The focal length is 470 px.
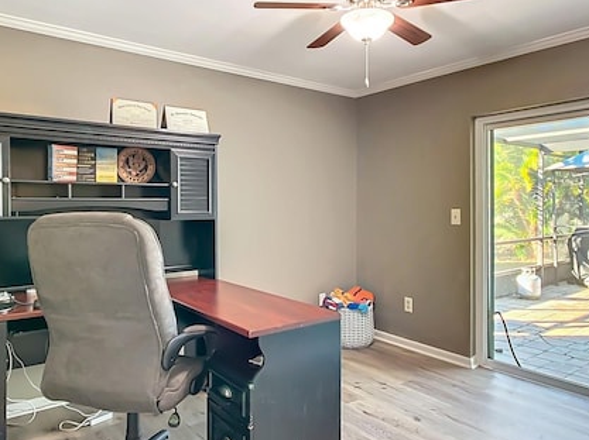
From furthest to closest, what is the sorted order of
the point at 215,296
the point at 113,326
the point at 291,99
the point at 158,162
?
1. the point at 291,99
2. the point at 158,162
3. the point at 215,296
4. the point at 113,326

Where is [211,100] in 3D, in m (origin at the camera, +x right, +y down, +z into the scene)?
(-0.65, -0.93, 3.60)

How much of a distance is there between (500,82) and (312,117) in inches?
63.3

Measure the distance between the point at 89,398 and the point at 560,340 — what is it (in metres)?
3.06

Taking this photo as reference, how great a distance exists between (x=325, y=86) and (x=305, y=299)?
1.96m

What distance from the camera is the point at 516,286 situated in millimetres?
3571

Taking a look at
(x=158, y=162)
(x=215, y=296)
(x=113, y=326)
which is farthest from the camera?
(x=158, y=162)

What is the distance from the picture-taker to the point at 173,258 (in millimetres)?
3252

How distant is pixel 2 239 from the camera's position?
8.29 feet

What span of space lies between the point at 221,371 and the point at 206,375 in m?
0.07

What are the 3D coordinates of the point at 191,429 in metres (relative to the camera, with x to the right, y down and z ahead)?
(-0.59, 1.19, 2.73)

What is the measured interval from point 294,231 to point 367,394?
152 centimetres

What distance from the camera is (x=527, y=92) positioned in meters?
3.21

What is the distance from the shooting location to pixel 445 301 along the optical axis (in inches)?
150

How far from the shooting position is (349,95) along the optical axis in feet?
14.6

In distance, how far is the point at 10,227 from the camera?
8.37 ft

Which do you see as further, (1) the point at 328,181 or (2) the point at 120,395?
(1) the point at 328,181

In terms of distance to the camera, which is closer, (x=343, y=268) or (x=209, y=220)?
(x=209, y=220)

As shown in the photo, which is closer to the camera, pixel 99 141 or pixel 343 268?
pixel 99 141

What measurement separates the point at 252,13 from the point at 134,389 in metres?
2.06

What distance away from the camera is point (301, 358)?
6.70ft

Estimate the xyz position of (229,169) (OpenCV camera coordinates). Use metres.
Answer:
(-0.52, -0.40, 3.72)

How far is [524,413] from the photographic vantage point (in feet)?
9.32
